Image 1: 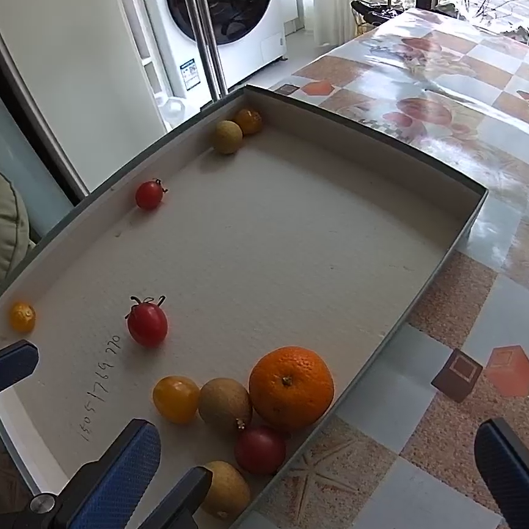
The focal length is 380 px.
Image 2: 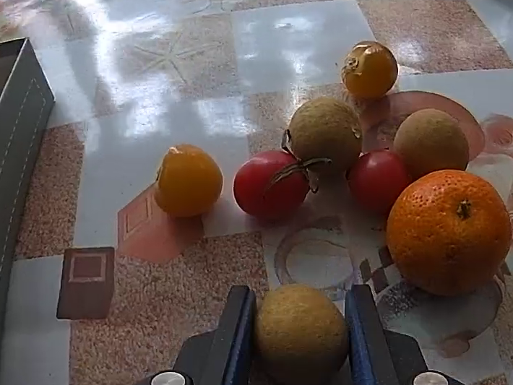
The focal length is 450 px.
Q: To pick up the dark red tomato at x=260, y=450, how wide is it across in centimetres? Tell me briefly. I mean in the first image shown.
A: About 2.2cm, judging by the image.
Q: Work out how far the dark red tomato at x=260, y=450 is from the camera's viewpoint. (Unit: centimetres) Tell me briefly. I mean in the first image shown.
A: Around 15.2cm.
